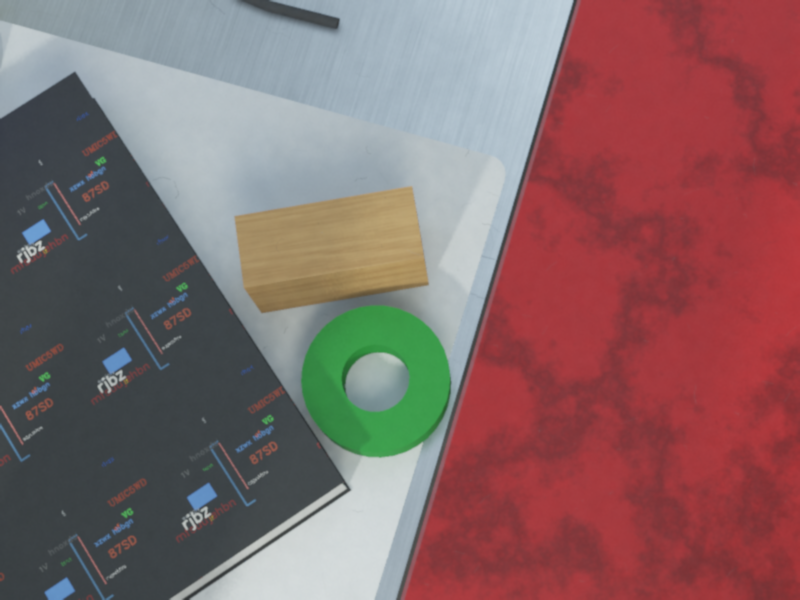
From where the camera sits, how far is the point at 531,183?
1435mm

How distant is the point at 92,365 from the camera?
66.9 cm

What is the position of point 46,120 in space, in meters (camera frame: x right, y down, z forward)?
(-0.172, -0.087, 0.699)

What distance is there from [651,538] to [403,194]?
77.3cm

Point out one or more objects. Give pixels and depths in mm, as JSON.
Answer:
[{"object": "block", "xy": [331, 250], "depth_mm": 658}]

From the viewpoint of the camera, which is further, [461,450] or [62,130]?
[461,450]

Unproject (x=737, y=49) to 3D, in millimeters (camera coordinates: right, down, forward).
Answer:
(342, -253, 1455)

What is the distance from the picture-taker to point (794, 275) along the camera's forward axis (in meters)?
1.40

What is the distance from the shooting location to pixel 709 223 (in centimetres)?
141.4

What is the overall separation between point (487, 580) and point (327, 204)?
0.76 meters

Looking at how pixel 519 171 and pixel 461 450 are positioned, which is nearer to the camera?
pixel 519 171

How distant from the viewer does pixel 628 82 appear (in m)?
1.45

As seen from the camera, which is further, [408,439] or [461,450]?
[461,450]

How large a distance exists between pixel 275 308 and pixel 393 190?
0.290ft

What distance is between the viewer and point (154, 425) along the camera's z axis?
66.0 cm

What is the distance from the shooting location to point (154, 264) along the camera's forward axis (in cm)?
67.8

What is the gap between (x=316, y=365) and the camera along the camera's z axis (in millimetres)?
679

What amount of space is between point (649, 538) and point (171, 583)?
78.6cm
